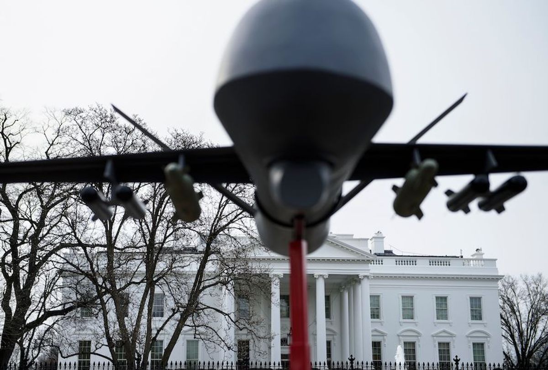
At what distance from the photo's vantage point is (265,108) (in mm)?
3756

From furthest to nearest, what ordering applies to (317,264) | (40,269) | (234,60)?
(317,264), (40,269), (234,60)

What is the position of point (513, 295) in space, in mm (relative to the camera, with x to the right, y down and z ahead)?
(24577, 11338, 63094)

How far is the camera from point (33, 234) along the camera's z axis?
81.2 feet

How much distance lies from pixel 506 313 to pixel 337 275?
20423mm

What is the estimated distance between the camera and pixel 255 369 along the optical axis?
28844mm

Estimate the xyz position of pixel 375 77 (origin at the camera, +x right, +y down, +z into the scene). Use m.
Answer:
(0.63, -0.66, 3.80)

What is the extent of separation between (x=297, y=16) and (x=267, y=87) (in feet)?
1.58

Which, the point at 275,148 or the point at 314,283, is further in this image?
the point at 314,283

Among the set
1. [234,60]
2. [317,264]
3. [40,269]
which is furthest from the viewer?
[317,264]

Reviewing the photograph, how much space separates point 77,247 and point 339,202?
22778 mm

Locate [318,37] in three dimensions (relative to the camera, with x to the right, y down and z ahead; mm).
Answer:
(266, -875, 3635)

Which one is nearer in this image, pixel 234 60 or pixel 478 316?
pixel 234 60

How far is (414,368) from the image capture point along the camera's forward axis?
47.6 metres

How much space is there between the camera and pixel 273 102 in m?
3.71

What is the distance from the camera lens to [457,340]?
5766 centimetres

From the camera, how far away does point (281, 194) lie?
394 centimetres

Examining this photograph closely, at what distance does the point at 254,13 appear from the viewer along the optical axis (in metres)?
3.93

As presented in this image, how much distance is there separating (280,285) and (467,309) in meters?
18.4

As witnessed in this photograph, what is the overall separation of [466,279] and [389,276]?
7.39 metres

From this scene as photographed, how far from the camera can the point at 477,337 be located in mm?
57812

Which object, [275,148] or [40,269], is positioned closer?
[275,148]

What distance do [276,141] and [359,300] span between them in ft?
169
